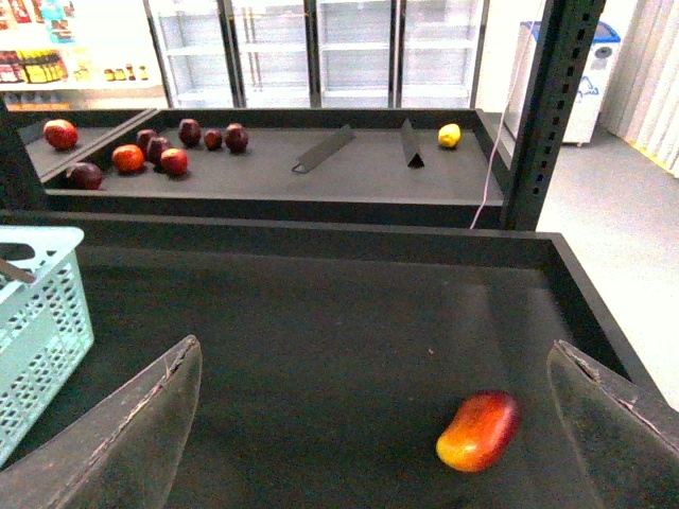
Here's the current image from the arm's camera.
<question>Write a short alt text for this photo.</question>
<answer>A robot gripper's view of a nearly empty black store display with a few pieces of fruit on it.</answer>
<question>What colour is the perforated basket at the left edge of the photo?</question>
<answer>Pale green or whitish</answer>
<question>Does the point at (210, 143) lie farther from the camera than the point at (324, 440)? Answer yes or no.</question>
<answer>yes</answer>
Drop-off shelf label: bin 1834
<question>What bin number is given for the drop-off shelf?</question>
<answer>The drop-off shelf is bin 1834.</answer>
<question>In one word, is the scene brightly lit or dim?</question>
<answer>Bright</answer>
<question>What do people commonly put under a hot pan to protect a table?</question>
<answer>A trivet or heatproof mat</answer>
